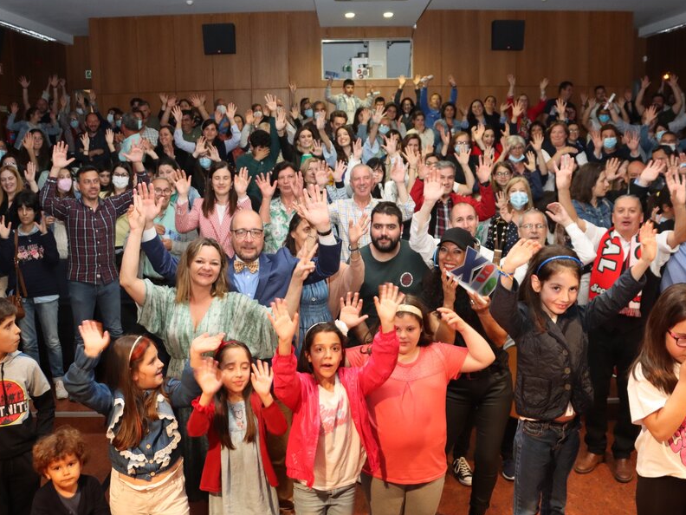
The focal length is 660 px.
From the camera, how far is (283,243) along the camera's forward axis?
13.5ft

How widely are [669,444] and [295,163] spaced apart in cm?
496

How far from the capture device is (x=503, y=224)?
4.13m

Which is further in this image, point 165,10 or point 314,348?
point 165,10

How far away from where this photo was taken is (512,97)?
9784mm

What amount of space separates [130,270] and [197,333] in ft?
1.40

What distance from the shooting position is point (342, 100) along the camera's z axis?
31.0 feet

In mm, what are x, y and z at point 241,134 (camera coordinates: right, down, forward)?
(-1195, -1439, 7722)

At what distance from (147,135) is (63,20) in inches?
173

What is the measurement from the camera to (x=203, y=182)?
6.79 metres

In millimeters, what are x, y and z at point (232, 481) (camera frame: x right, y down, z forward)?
(-454, 921, 2698)

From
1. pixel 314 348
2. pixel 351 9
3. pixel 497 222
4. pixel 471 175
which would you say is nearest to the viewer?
pixel 314 348

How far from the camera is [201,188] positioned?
680cm

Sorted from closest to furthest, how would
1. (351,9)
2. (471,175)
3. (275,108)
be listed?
(471,175) → (275,108) → (351,9)

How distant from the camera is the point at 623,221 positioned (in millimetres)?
3477

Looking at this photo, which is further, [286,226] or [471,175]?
[471,175]

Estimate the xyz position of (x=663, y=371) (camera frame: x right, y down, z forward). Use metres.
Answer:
(1.08, 0.38, 2.20)

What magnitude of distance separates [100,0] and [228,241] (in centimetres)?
667

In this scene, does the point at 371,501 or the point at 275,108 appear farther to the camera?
the point at 275,108

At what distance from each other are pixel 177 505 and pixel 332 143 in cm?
465

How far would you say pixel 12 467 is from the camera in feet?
8.57

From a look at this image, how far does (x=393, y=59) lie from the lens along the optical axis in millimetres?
11057

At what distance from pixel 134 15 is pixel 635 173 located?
330 inches
